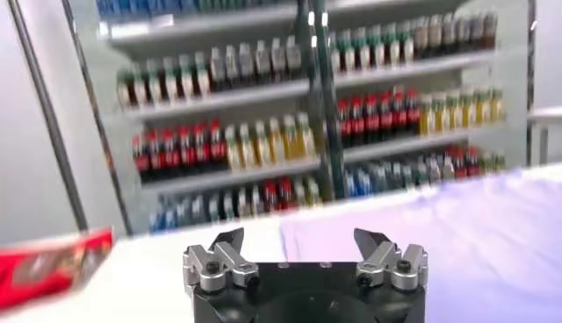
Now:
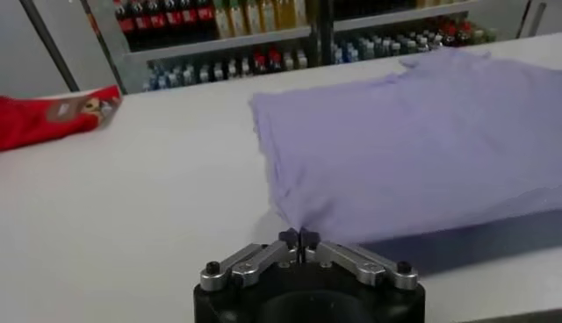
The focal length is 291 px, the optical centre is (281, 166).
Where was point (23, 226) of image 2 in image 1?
out of view
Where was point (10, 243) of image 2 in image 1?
out of view
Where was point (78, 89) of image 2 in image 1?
[86, 222]
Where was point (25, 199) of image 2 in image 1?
out of view
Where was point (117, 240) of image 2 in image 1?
out of view
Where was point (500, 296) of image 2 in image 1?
out of view
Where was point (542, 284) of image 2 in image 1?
out of view
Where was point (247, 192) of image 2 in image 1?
out of view
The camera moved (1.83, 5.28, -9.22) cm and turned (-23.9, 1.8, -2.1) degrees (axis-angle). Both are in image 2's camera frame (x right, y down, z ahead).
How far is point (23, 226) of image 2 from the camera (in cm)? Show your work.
In image 1: out of view, so can't triangulate
Depth by eye ≈ 37.0 cm
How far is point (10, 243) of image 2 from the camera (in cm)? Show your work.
In image 1: out of view, so can't triangulate
Depth by eye ≈ 34.9 cm
